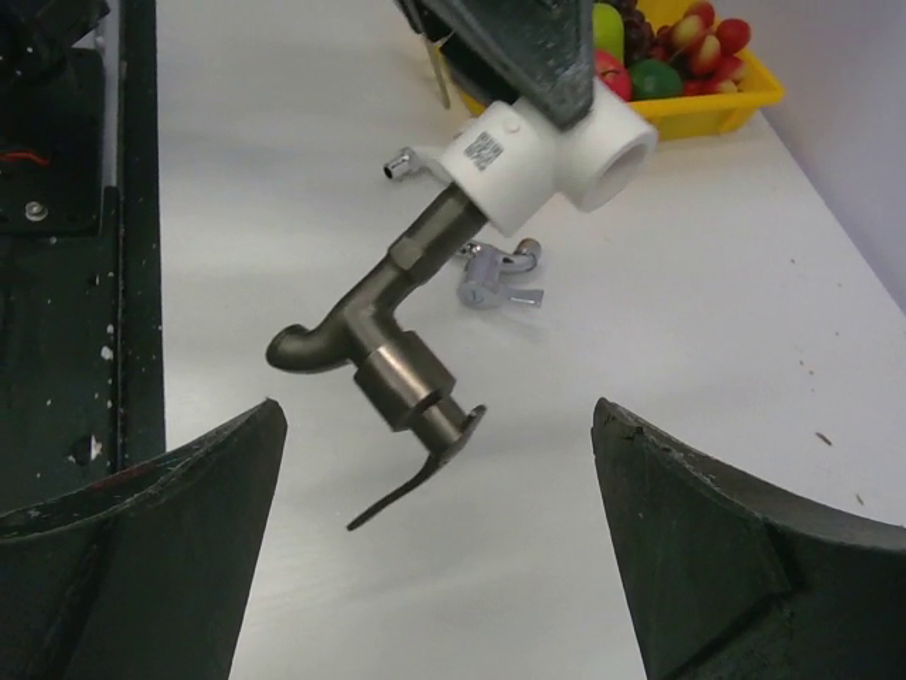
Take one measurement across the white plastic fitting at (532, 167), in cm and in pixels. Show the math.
Actual span ≈ 5.4 cm
Opposite edges: (484, 212), (614, 94)
Span in the image = √((614 - 484)² + (212 - 94)²) = 176 px
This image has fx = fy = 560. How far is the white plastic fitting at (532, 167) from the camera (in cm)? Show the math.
Depth = focal length × actual span / span in the image = 560 × 5.4 / 176 = 17.2 cm
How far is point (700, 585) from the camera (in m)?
0.088
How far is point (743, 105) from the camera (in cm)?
59.9
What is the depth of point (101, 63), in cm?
46.3
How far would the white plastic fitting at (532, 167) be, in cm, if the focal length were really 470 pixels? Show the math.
Depth = focal length × actual span / span in the image = 470 × 5.4 / 176 = 14.4 cm
